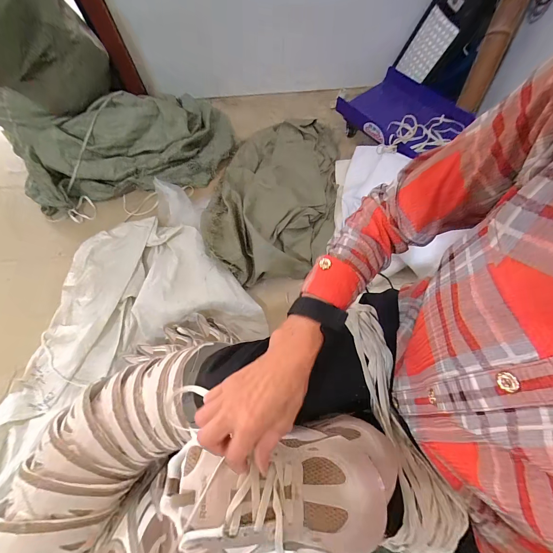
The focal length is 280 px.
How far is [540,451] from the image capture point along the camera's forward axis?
157 millimetres

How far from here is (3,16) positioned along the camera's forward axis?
70.6 centimetres

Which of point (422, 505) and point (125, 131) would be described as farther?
point (125, 131)

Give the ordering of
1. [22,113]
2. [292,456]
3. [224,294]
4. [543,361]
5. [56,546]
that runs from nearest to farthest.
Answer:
1. [543,361]
2. [292,456]
3. [56,546]
4. [224,294]
5. [22,113]

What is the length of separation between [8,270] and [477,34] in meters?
1.866

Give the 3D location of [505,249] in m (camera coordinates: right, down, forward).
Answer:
(0.150, -0.018, 0.182)

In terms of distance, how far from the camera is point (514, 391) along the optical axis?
0.179 meters

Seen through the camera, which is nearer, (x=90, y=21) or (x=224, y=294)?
(x=224, y=294)

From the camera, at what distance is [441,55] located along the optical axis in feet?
3.475

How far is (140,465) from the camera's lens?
1.403ft

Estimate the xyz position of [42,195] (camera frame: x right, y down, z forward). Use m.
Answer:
(-0.800, -0.277, 0.951)

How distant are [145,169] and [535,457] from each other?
106.8cm

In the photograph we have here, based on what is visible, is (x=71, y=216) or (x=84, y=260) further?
(x=71, y=216)

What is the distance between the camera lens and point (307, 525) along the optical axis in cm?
26.9

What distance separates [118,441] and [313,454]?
11.91 inches

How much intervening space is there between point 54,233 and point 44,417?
24.67 inches

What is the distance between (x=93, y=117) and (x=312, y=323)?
1113 millimetres

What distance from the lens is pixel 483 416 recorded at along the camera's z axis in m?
0.193

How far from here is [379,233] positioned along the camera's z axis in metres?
0.312

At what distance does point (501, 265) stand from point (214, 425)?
0.264 metres

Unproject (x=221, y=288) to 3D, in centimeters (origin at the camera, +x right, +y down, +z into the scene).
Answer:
(-15.8, 3.4, 80.0)

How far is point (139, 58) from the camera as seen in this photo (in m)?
1.019

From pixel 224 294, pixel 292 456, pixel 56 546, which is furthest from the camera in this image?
pixel 224 294
